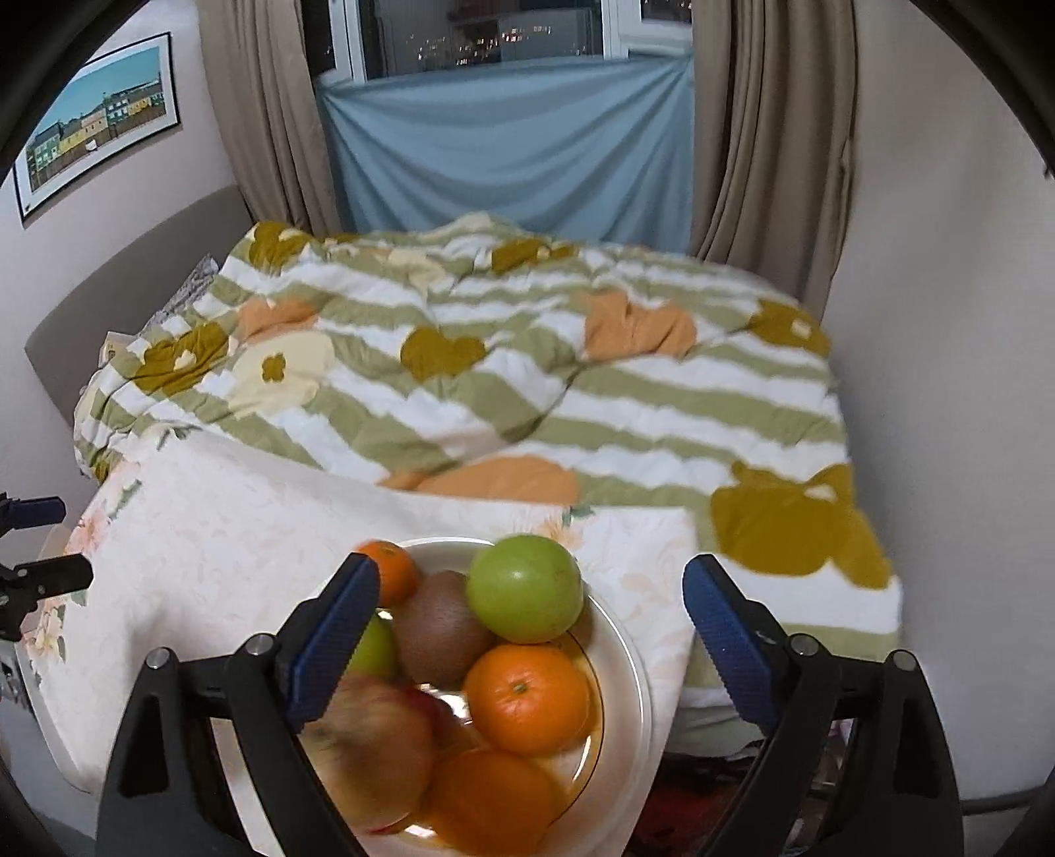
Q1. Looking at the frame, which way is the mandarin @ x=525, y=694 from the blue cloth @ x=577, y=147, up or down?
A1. down

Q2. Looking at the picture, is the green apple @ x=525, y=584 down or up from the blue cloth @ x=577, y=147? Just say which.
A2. down

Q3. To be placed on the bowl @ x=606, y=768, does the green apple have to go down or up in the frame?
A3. down

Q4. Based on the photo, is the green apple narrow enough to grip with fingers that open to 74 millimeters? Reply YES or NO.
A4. YES

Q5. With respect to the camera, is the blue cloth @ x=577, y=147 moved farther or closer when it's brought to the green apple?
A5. closer

